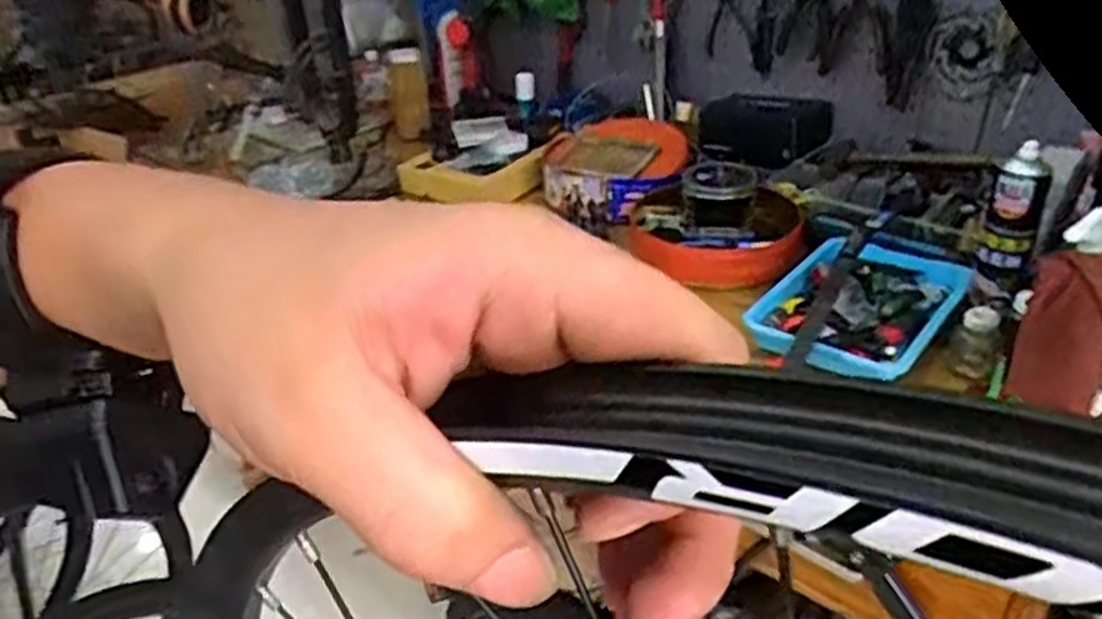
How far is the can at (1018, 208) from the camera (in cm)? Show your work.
Edge pixels: (1033, 138), (996, 279)
Real size ~ 19.3 cm
Size in pixels = sqrt((1033 - 996)**2 + (279 - 138)**2) = 146 px
Focal length ~ 850 px
Depth = focal length * real size / size in pixels = 850 * 19.3 / 146 = 112.4 cm
